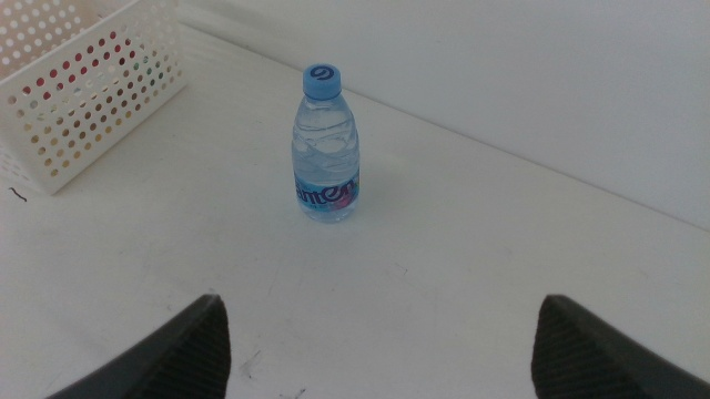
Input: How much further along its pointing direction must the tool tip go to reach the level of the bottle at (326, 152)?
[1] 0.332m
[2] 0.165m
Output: [1]
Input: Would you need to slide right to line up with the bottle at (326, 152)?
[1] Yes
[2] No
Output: [2]
